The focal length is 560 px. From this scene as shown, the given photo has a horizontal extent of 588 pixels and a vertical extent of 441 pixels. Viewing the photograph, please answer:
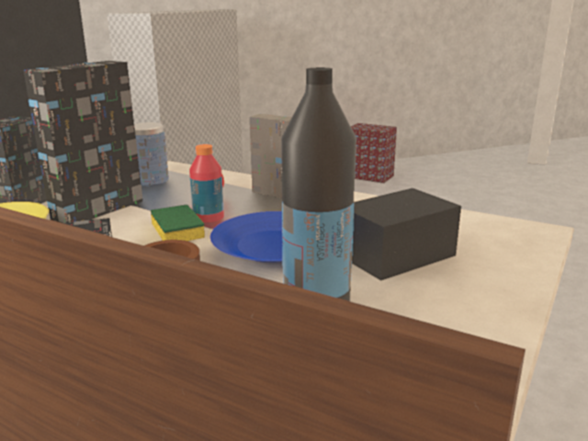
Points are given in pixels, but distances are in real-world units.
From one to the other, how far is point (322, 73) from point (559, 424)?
4.471 feet

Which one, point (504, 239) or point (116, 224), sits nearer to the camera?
point (504, 239)

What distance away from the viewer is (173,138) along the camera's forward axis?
2431 millimetres

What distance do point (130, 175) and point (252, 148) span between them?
25.1 cm

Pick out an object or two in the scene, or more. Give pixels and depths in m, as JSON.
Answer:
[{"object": "box", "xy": [11, 160], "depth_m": 1.051}, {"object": "sponge", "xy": [177, 223], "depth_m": 0.954}, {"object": "bottle", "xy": [207, 186], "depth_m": 1.008}]

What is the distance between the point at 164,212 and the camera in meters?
1.004

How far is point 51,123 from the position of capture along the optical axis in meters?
0.943

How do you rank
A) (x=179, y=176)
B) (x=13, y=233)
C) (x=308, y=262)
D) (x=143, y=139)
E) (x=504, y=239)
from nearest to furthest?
(x=13, y=233) < (x=308, y=262) < (x=504, y=239) < (x=143, y=139) < (x=179, y=176)

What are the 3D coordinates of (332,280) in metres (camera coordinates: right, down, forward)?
(0.046, 0.073, 0.684)

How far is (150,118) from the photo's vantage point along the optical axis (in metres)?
2.365

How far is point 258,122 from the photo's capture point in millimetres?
1125

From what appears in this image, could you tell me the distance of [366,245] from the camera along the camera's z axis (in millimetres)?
832

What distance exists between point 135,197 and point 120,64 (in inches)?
10.30

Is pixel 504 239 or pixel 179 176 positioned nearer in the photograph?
pixel 504 239

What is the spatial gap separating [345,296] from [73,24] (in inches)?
44.30

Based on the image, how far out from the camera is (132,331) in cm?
46.6

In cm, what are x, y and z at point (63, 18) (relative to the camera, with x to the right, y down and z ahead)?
(-58.1, -50.9, 139.1)

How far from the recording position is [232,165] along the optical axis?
2.868 m
